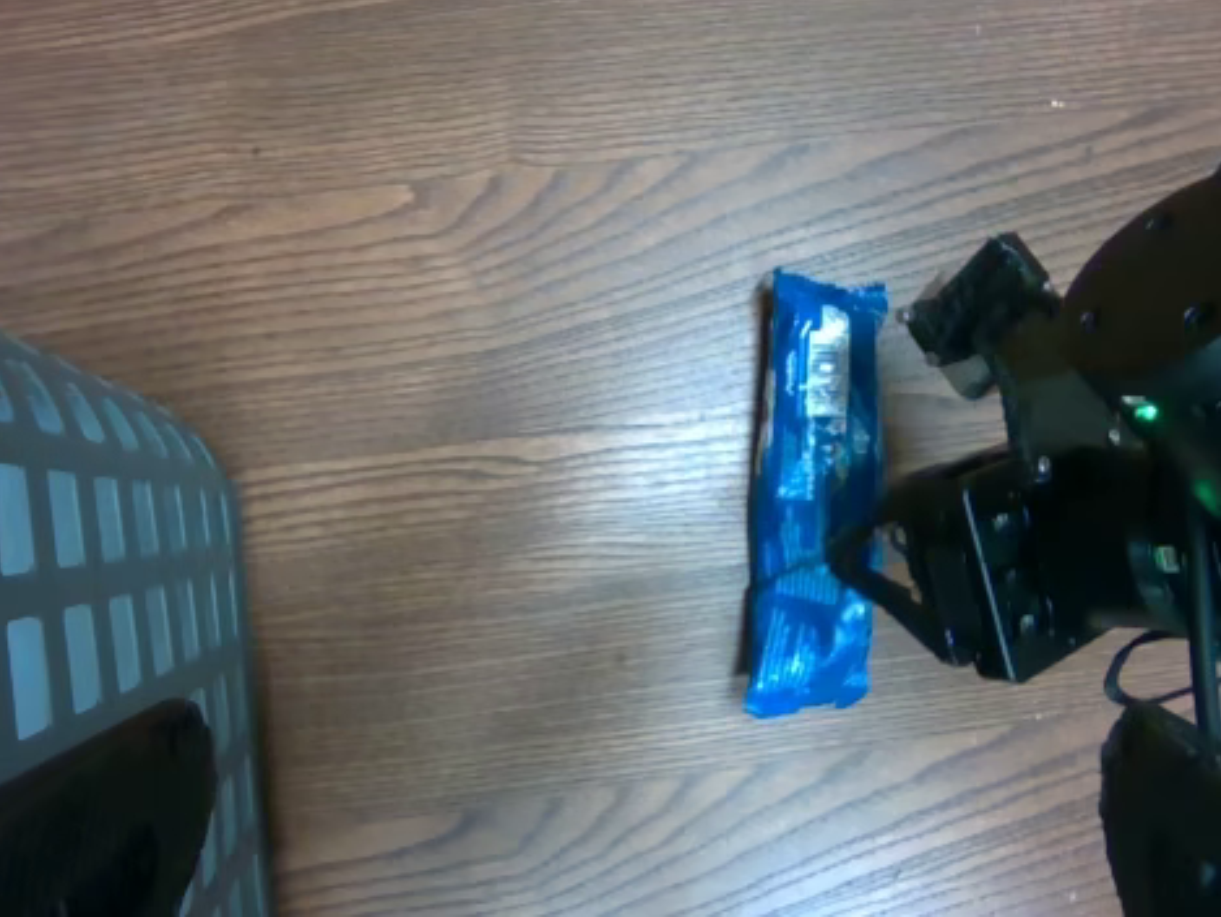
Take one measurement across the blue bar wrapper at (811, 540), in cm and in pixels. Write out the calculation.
Real size: about 18.5 cm
Endpoints: (801, 707), (828, 286)
Apparent size = sqrt((828 - 801)^2 + (707 - 286)^2) = 422 px
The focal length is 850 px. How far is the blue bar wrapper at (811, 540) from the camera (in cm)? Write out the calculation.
Depth = focal length * real size / apparent size = 850 * 18.5 / 422 = 37.3 cm
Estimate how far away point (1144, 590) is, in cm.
23.4
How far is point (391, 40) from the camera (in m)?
0.396
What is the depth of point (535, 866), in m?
0.379
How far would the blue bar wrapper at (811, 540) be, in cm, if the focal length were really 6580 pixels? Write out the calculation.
Depth = focal length * real size / apparent size = 6580 * 18.5 / 422 = 288.5 cm
